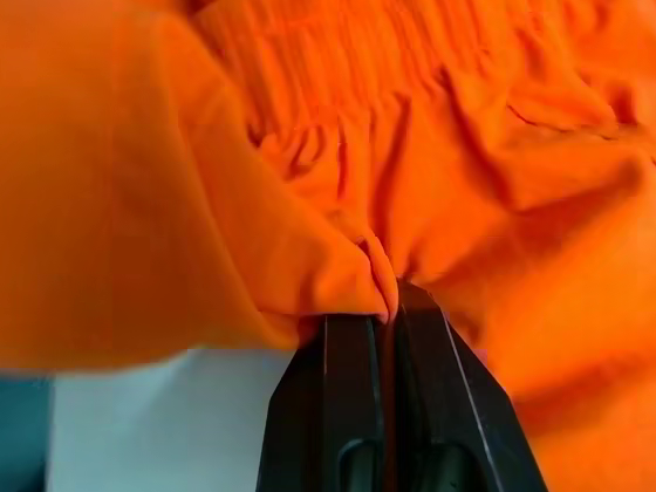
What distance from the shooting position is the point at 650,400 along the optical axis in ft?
0.315

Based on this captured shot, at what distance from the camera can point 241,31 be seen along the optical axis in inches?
3.41

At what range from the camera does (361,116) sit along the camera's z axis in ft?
0.310

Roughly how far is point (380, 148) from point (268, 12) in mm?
33

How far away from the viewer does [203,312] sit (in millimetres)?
71

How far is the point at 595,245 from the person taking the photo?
0.314ft

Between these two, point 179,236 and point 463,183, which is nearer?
point 179,236

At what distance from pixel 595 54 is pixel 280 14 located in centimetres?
8.0

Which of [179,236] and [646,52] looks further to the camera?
[646,52]

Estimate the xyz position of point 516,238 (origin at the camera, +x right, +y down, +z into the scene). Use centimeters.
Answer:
(4.0, -0.2, 9.8)

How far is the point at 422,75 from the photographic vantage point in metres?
0.099

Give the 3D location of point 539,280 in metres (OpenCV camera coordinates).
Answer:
(0.043, 0.007, 0.092)

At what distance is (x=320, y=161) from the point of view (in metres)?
0.089

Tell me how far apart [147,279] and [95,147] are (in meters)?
0.021

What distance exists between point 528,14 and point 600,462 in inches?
3.84

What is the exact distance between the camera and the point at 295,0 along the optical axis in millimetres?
89

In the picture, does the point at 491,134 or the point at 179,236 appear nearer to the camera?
the point at 179,236

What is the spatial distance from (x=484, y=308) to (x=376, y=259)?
2.7 cm

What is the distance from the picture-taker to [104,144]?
69 millimetres

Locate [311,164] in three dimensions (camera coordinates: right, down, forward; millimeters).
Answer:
(-3, -15, 89)

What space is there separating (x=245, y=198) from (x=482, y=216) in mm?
53
